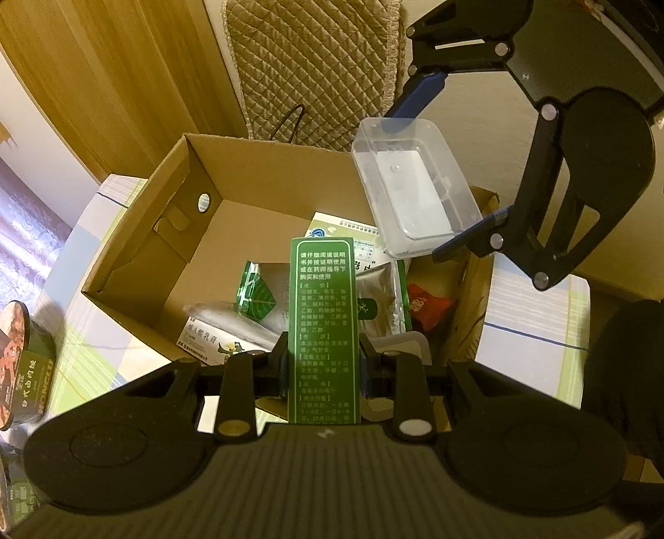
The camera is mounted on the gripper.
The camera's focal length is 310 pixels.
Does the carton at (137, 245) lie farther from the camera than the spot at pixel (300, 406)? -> yes
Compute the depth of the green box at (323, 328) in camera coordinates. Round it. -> 13 cm
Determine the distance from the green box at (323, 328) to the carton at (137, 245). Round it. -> 26 cm
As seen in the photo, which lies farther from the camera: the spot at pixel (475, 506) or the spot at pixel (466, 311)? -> the spot at pixel (466, 311)
